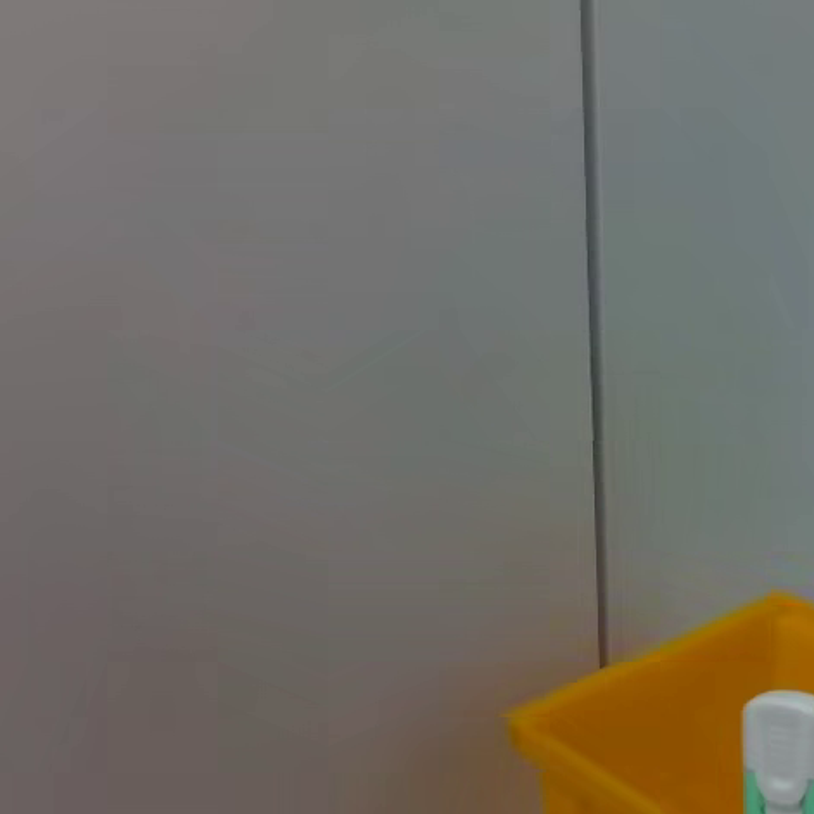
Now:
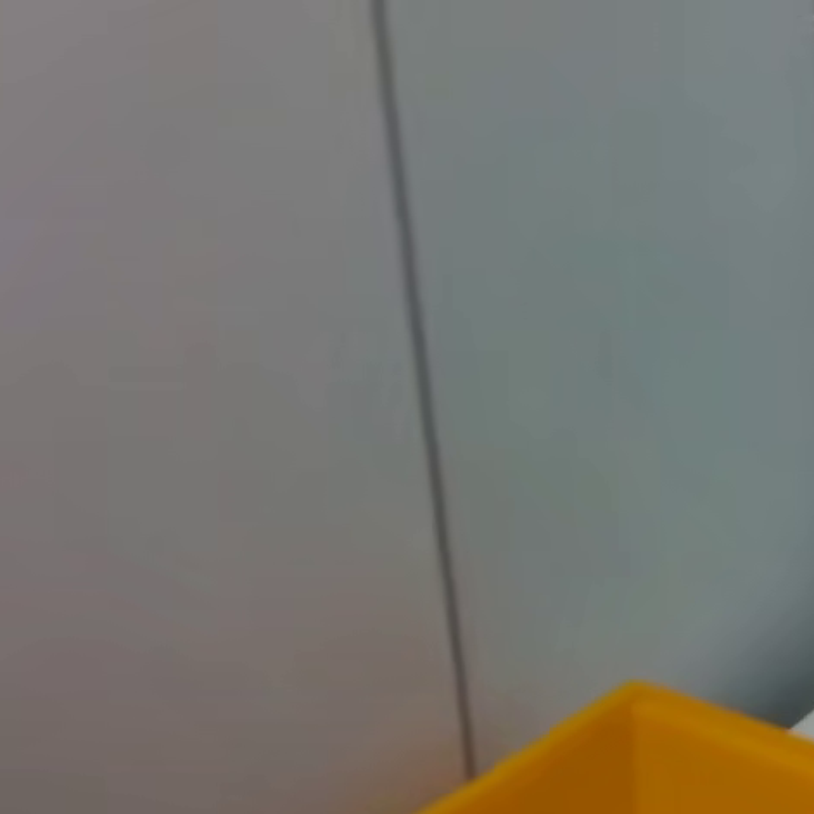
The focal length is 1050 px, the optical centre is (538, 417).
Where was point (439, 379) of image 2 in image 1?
[606, 269]
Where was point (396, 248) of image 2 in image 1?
[578, 126]
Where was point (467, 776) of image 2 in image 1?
[595, 673]
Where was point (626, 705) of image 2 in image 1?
[767, 618]
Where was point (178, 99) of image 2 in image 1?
out of view
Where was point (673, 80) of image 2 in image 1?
out of view
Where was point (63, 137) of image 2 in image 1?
out of view
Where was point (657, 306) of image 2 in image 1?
out of view
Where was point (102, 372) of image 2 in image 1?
[295, 215]
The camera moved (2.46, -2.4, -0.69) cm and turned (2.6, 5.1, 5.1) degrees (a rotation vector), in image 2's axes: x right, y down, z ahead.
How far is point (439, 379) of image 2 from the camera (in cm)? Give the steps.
Same point in image 1: (606, 269)
Lens distortion: small
Corrected for the turn = (606, 269) rotated by (-2.6, -5.1, -5.1) degrees = (501, 316)
Disparity in y = 316 − 379 = -63 px
Pixels from centre = 316 − 417 = -101 px
Depth = (focal length × move down − pixels from centre × move ahead) ÷ disparity = (1050 × (-2.4) − (-101) × (-0.69)) ÷ (-63) = (-2520 − 69.69) ÷ (-63) = -2589.69 ÷ (-63) = 41.1 cm
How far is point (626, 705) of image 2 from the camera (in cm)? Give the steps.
Same point in image 1: (767, 618)
Lens distortion: small
Corrected for the turn = (767, 618) rotated by (-2.6, -5.1, -5.1) degrees = (691, 647)
Disparity in x = 691 − 626 = 65 px
Pixels from centre = 691 − 538 = 153 px
Depth = (focal length × move right − pixels from centre × move ahead) ÷ disparity = (1050 × 2.46 − 153 × (-0.69)) ÷ 65 = (2583 − (-105.57)) ÷ 65 = 2688.57 ÷ 65 = 41.4 cm
